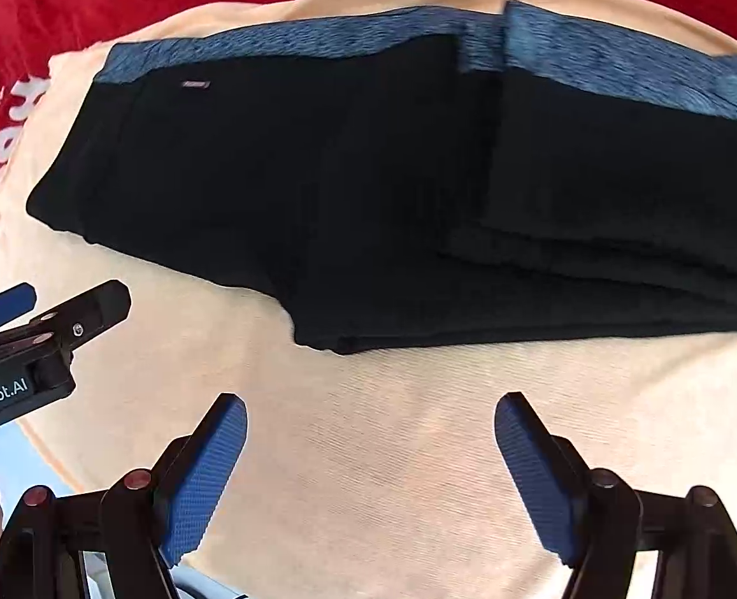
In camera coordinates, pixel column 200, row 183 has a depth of 212 mm.
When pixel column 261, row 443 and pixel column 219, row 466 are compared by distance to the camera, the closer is pixel column 219, row 466.
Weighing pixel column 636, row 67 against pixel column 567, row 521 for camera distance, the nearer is pixel column 567, row 521.
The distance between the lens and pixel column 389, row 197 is 170 mm.
